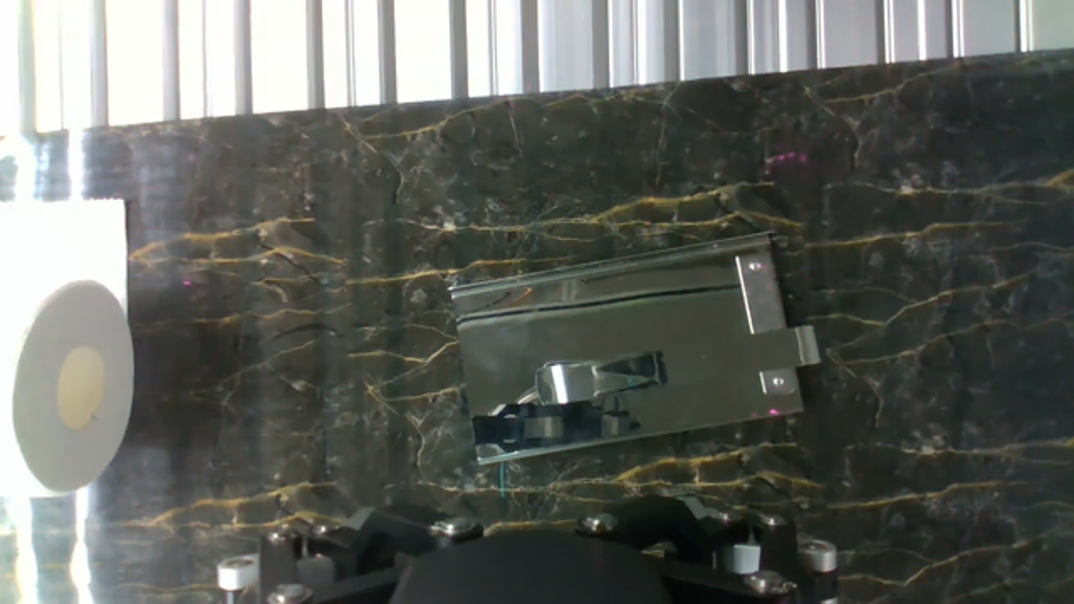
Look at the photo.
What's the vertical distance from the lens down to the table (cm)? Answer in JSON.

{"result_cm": 41.3}

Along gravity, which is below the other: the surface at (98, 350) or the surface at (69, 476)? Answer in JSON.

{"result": "surface at (98, 350)"}

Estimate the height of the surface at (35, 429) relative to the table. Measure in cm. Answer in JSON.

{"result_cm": 8.2}

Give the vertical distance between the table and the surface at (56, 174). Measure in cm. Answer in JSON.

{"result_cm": 0.0}

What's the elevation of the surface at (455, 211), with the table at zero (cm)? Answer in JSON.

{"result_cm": 0.0}

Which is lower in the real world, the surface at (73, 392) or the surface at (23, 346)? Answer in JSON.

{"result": "surface at (73, 392)"}

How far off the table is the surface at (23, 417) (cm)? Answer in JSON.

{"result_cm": 9.1}

